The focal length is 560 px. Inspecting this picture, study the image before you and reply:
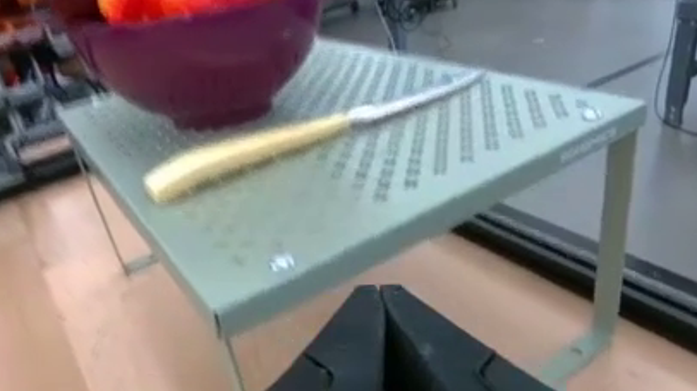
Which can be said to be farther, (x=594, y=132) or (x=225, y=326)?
(x=594, y=132)

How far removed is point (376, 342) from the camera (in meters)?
0.078

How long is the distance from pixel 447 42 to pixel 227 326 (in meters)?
4.351

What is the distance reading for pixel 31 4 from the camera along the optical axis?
199.6cm

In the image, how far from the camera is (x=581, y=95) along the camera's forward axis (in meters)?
0.294

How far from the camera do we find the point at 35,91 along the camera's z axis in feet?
6.688

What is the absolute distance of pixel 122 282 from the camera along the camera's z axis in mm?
468

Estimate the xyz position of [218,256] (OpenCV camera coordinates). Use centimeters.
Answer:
(-4.7, 2.2, 20.0)

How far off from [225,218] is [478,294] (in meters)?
0.234

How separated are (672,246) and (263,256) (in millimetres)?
1903

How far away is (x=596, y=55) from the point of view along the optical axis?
350.2cm

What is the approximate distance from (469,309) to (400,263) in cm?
7.6

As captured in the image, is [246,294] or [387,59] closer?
[246,294]

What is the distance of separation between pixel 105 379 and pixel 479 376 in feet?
1.191

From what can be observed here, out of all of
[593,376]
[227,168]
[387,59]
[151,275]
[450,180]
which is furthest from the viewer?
[151,275]

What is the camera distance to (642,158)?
2.330 metres

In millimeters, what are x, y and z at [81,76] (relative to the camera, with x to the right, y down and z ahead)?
(-1067, -476, 2170)

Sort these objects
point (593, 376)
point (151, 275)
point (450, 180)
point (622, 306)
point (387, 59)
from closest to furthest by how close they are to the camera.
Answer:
point (450, 180)
point (593, 376)
point (622, 306)
point (387, 59)
point (151, 275)

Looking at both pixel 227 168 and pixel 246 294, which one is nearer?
pixel 246 294

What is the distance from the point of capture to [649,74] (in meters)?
3.114

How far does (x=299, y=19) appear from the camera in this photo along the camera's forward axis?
0.294m

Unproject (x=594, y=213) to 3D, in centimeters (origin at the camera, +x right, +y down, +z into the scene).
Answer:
(87.1, 6.5, 201.0)

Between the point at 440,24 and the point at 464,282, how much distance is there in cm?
470.0
